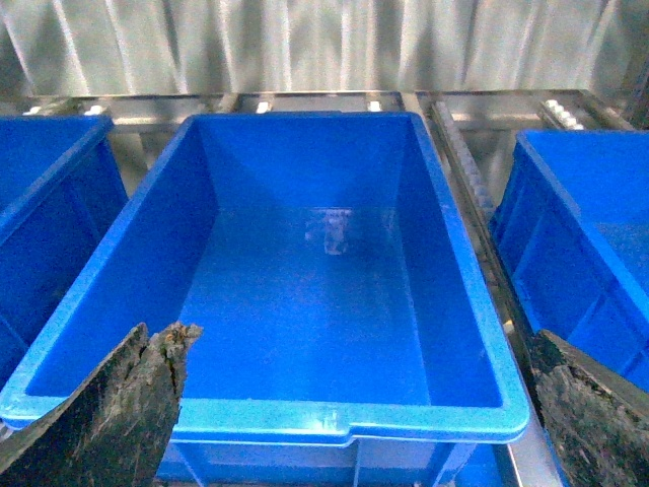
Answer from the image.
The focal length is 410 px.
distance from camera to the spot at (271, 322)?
53.0 cm

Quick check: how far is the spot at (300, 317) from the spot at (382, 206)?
28.0 cm

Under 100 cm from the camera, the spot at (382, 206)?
yes

